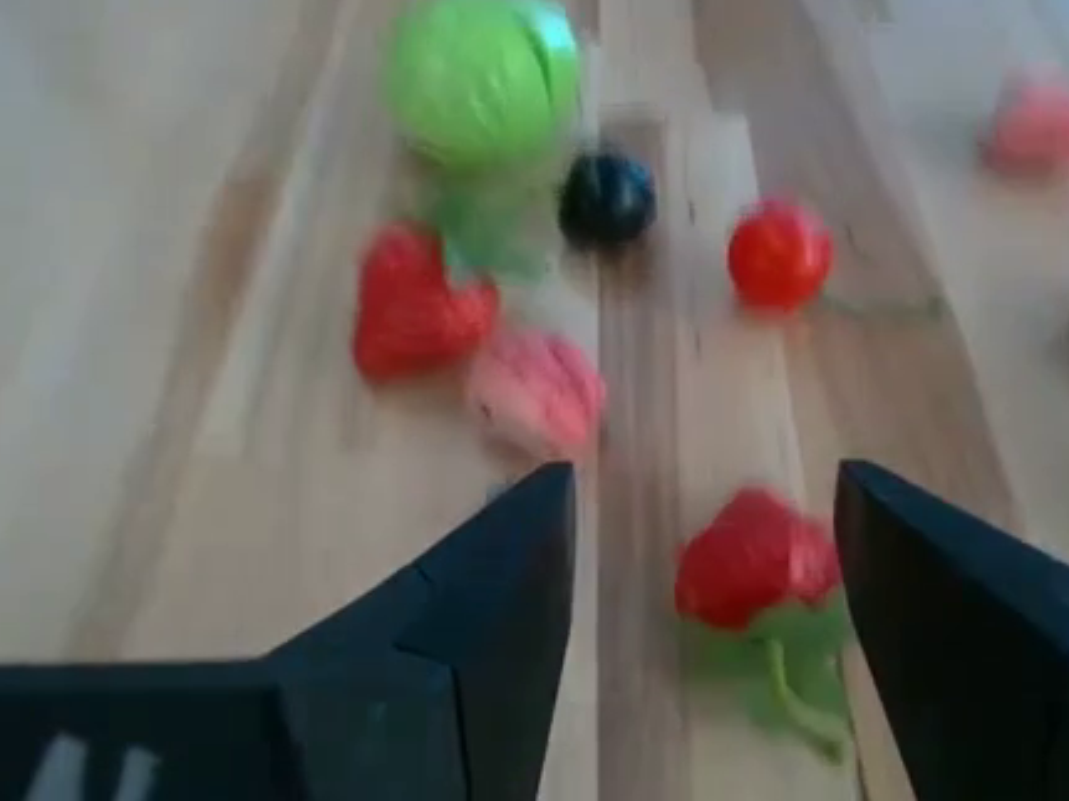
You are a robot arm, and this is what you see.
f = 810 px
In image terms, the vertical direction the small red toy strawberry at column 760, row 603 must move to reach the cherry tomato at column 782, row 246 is up.
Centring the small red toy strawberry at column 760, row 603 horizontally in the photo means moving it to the left.
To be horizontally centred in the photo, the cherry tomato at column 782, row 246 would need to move left.
